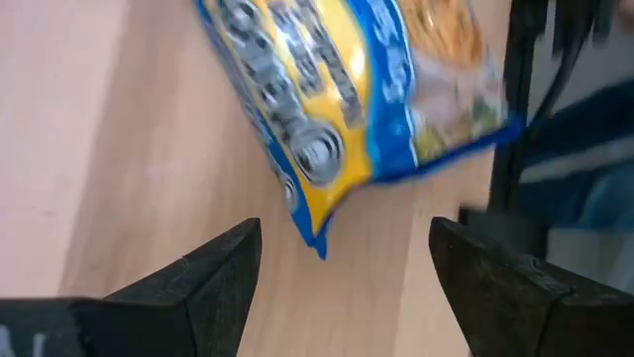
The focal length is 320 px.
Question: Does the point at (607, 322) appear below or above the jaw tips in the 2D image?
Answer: below

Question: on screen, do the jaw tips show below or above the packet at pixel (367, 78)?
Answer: below

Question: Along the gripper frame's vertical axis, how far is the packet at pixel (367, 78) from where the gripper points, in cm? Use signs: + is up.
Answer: 5.1

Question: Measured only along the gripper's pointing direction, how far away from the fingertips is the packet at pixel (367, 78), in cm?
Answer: 2.4

